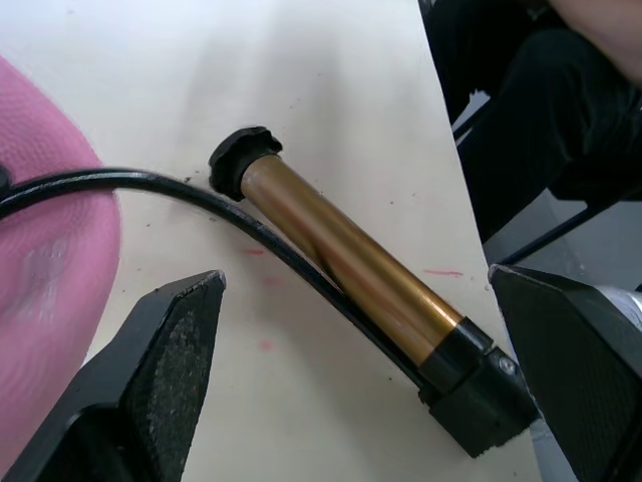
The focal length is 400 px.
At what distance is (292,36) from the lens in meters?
0.355

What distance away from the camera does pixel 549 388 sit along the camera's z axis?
78 millimetres

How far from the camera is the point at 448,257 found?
0.231m

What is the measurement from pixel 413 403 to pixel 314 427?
0.153 ft

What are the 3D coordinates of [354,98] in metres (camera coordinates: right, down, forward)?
(0.027, -0.115, 0.313)

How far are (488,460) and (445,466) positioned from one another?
0.020 m

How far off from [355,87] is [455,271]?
0.181 meters

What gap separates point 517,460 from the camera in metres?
0.168

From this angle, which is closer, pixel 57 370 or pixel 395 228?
pixel 57 370

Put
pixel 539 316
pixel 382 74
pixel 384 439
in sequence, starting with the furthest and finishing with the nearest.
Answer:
pixel 382 74 > pixel 384 439 > pixel 539 316

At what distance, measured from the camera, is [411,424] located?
171 millimetres

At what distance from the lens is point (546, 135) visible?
0.630 metres

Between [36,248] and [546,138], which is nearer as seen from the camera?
[36,248]

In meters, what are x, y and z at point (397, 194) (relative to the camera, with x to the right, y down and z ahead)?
(0.051, -0.032, 0.257)

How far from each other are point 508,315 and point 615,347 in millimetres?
34

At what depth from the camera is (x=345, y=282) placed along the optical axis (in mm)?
180

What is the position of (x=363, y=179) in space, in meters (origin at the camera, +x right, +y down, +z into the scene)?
(0.029, -0.042, 0.261)

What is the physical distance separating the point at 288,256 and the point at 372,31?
305 mm

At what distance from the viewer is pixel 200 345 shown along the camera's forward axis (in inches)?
3.29

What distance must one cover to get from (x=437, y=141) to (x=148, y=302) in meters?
0.269

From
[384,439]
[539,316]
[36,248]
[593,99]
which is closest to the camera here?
[539,316]

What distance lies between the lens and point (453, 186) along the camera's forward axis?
270 mm
